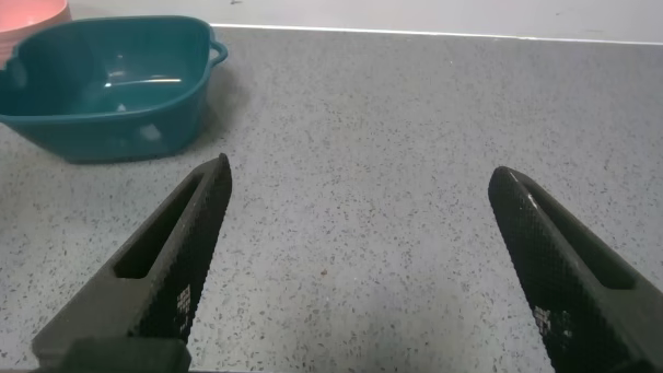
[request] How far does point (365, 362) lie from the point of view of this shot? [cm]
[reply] Approx. 24.3 cm
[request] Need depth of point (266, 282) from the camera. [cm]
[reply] Approx. 28.4 cm
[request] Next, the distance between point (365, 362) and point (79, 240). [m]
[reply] Approx. 0.266 m
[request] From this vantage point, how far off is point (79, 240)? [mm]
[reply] Approx. 309 mm
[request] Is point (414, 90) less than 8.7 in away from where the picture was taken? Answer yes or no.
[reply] No
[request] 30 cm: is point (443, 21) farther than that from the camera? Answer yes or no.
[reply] Yes
